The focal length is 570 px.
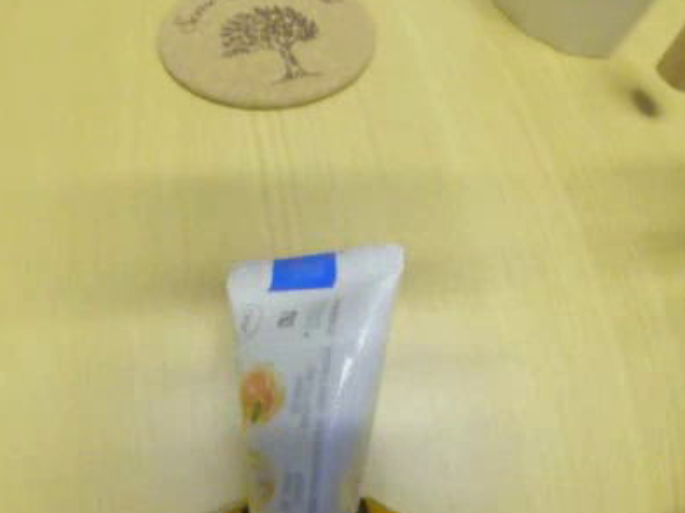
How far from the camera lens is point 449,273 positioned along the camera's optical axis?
0.20 m

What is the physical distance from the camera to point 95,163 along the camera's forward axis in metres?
0.20

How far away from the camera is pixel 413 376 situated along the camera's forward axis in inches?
7.08

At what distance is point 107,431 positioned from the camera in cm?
16.1

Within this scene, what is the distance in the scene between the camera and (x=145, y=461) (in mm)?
158

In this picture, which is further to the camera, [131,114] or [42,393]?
[131,114]

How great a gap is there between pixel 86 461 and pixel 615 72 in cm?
30.5

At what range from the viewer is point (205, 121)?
211 mm

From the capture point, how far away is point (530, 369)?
0.608 ft

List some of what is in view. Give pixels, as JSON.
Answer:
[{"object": "blue band", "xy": [306, 273]}]

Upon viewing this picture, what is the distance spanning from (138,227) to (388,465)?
126mm

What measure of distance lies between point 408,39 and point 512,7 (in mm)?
64

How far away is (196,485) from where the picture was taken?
15.7cm

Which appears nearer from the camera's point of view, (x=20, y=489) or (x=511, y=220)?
(x=20, y=489)

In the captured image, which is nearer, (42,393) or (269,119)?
(42,393)

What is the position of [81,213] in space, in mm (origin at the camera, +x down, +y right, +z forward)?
(-19, -96, 190)

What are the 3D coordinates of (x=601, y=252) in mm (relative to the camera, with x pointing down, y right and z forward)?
(-3, 104, 207)

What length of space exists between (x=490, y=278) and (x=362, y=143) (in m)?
0.08
